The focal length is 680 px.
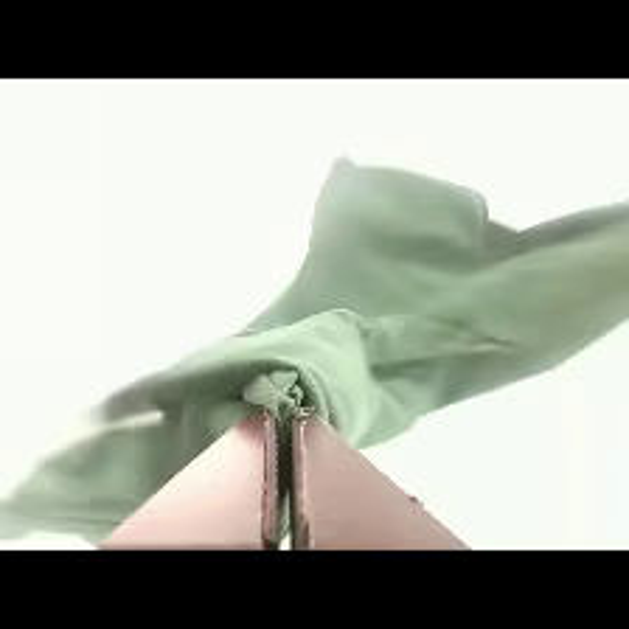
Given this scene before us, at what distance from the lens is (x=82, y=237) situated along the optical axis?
0.53 meters

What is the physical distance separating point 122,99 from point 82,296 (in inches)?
7.07

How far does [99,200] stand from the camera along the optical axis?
1.796 feet

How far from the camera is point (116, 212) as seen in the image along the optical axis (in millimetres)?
550

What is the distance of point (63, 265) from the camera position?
1.709 ft

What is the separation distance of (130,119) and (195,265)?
0.14 meters

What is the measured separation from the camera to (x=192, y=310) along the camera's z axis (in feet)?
1.77

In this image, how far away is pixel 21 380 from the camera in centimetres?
47.9

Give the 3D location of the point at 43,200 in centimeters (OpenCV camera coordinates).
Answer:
(-19.7, -9.8, 53.1)

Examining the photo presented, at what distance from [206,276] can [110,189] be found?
10.7 centimetres

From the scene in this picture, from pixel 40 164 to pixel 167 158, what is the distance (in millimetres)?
102

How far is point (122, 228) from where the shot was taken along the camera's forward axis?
1.797 ft

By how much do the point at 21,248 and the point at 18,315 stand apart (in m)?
0.05

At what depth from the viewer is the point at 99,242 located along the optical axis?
0.54m

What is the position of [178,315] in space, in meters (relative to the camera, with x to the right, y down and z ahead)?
(-0.091, -0.008, 0.536)

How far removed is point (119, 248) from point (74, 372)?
108 millimetres

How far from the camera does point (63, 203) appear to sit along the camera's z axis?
535 mm

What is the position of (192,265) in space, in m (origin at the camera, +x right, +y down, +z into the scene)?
(-0.082, -0.049, 0.551)
